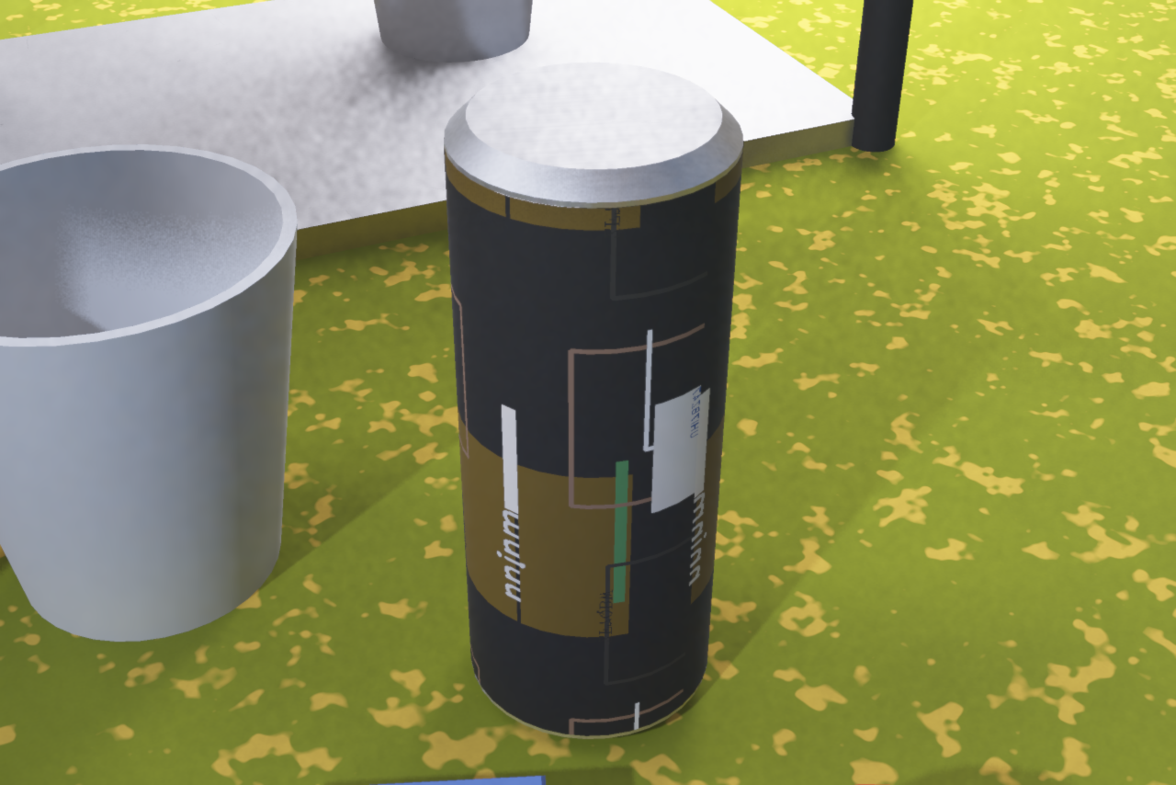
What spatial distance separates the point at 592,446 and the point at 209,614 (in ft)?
0.406

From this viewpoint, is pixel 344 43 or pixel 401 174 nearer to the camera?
pixel 401 174

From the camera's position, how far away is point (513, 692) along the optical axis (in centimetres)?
31.7

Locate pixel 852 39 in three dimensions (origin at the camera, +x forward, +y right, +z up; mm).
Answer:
(649, 114, 152)

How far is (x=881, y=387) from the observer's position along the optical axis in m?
0.432

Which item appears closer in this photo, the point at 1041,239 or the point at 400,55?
the point at 1041,239

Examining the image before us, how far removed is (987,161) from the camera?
0.553 m

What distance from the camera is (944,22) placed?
2.188 ft

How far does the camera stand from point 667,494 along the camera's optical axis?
0.285 metres

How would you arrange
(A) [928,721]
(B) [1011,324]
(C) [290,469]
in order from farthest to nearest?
(B) [1011,324]
(C) [290,469]
(A) [928,721]

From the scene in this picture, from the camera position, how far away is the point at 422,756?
318mm

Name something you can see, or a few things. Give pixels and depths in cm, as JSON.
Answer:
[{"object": "cup", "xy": [150, 407], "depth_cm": 30.1}]

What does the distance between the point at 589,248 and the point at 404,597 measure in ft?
0.452

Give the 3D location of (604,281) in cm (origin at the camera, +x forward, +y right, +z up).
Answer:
(25.4, 0.3, 1.9)

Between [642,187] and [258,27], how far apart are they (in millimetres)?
425

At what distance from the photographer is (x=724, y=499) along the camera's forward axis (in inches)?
15.33

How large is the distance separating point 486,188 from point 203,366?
0.085 metres

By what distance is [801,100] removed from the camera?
0.570 m
